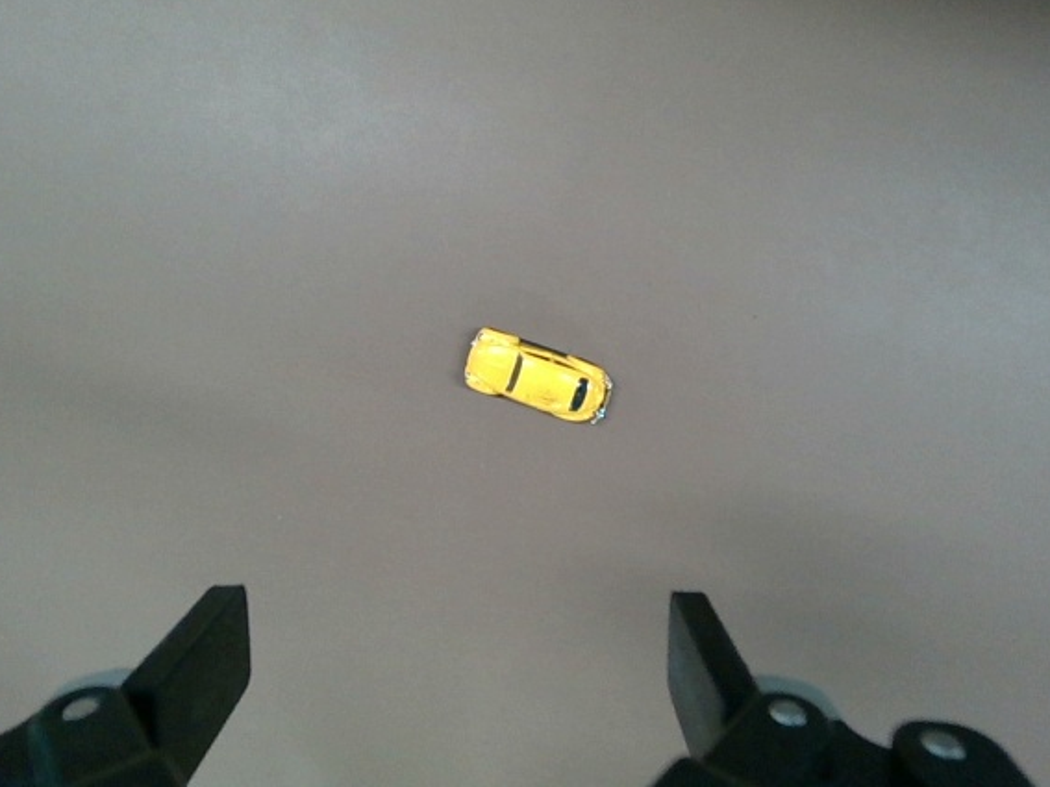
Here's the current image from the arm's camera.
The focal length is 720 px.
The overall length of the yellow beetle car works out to 10.9 centimetres.
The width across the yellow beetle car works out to 4.4 centimetres.
